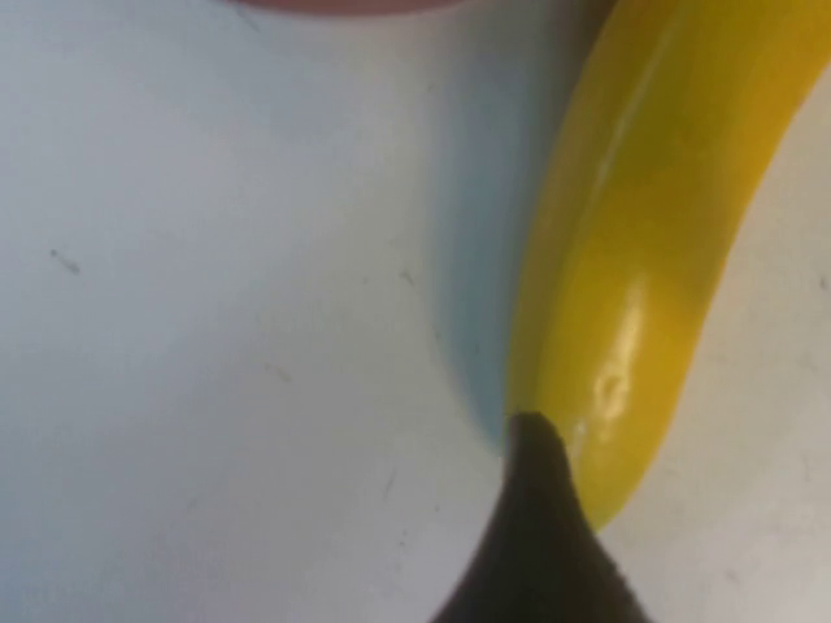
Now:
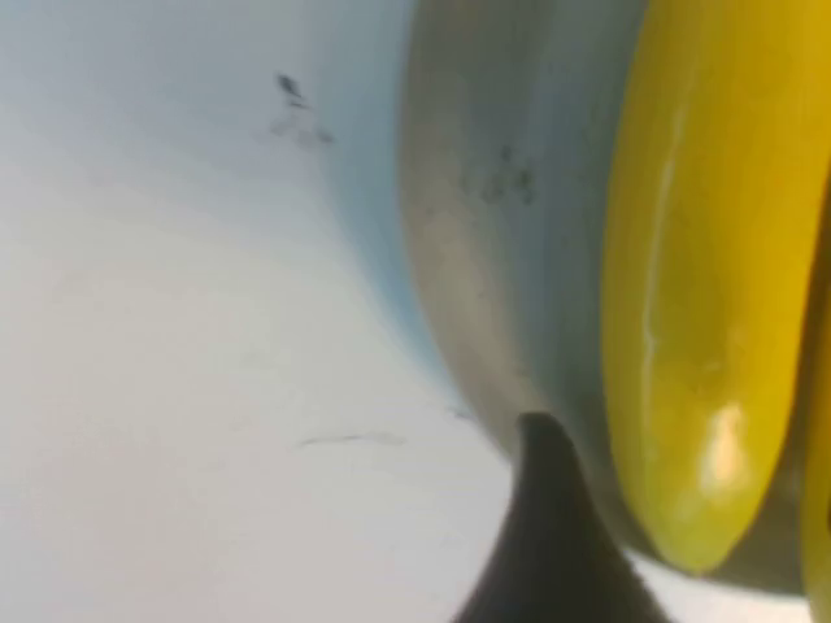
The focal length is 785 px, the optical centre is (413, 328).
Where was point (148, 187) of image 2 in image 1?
out of view
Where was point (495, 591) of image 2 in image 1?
on the gripper
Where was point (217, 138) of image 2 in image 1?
out of view
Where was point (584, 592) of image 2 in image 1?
on the gripper
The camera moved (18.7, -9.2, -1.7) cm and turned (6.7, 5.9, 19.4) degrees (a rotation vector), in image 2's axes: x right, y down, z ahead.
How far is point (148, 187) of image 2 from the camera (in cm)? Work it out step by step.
In image 1: out of view, so can't triangulate
Estimated depth ≈ 18.3 cm
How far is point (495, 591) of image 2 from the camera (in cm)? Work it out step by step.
In image 1: it moves with the camera, so can't triangulate
Estimated depth ≈ 7.0 cm
